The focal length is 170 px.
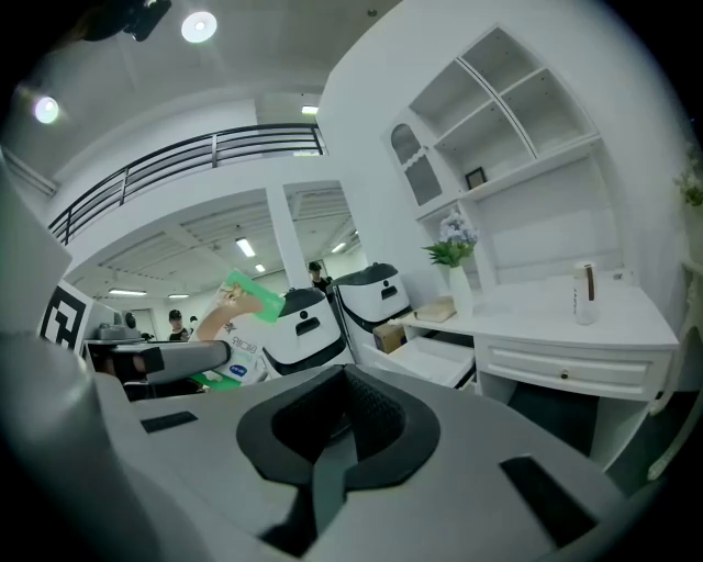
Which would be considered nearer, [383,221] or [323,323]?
[323,323]

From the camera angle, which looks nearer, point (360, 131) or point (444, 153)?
point (444, 153)

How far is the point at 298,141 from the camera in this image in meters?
2.016

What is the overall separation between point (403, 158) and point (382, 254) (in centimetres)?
102.0

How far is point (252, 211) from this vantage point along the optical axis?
233.9 centimetres

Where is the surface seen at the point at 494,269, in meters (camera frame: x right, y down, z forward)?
(0.827, -0.070, 0.775)

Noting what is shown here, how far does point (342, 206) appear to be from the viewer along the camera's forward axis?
11.332 ft

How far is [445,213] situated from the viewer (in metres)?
0.849

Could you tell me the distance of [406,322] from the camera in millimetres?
790

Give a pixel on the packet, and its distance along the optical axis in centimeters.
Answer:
[236, 356], 14.1 centimeters

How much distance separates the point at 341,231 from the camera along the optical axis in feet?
14.852

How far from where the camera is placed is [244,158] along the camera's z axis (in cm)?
174.9

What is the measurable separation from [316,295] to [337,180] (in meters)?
1.770

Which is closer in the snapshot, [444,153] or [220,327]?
[220,327]

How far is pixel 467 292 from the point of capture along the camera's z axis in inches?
21.56

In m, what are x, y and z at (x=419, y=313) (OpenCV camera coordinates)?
(0.323, 0.150, 0.742)

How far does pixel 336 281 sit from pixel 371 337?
57.0 centimetres

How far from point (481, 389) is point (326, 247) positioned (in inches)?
175.53
